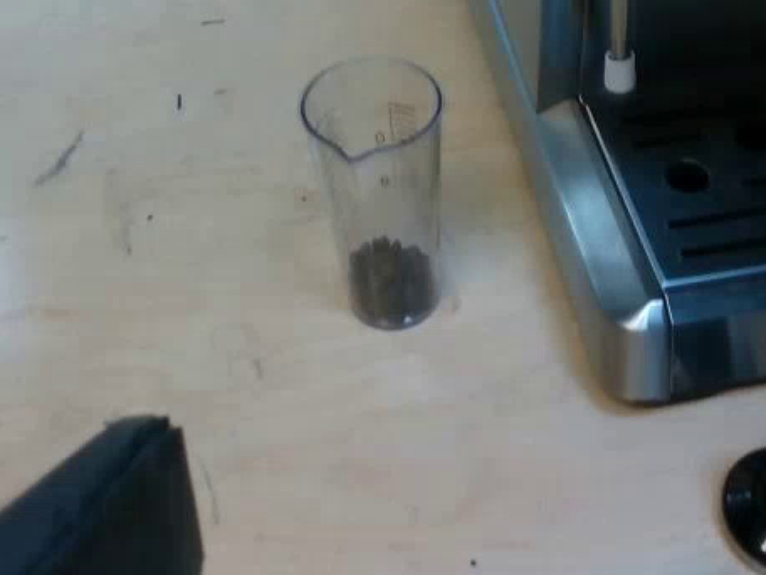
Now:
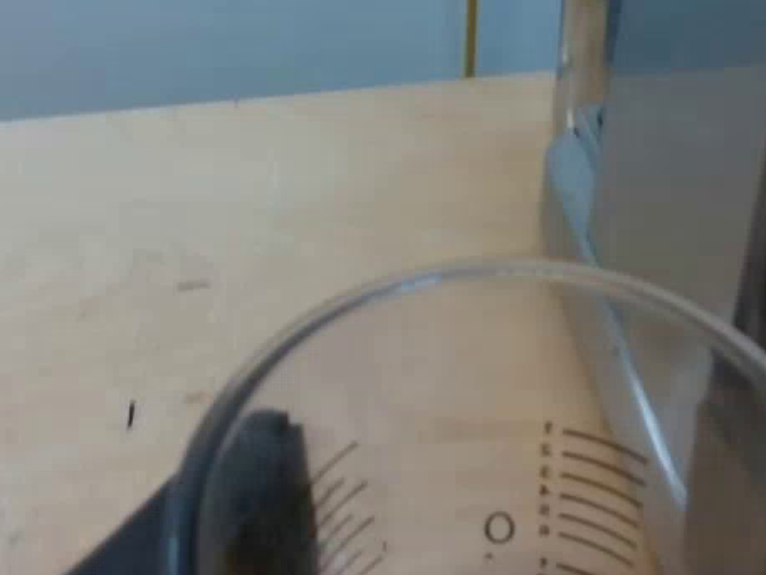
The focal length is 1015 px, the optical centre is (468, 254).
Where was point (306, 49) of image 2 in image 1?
out of view
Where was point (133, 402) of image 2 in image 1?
[180, 95]
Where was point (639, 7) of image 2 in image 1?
out of view
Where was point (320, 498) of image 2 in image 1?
moved
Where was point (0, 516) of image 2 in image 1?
[100, 160]
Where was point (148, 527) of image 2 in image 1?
on the gripper
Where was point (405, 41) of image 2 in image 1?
out of view
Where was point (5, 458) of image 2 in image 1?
[98, 128]
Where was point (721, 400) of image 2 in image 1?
on the gripper
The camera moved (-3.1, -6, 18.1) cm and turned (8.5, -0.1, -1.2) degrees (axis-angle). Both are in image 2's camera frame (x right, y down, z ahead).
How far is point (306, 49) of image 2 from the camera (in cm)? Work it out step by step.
Same point in image 1: out of view, so can't triangulate
Depth by eye ~ 102.6 cm
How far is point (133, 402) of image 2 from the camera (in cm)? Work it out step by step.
Same point in image 1: (180, 95)
Lens distortion: small
With the camera's turn undone = (180, 95) rotated by (-8.5, 0.1, 1.2) degrees = (187, 241)
Shift in y = 241 - 402 = -161 px
Pixels from centre = 241 - 254 = -13 px
Depth = (focal length * move down - pixels from centre * move ahead) / shift = (1015 * (-6) - (-13) * 18.1) / (-161) = (-6090 - (-235.3)) / (-161) = -5854.7 / (-161) = 36.4 cm
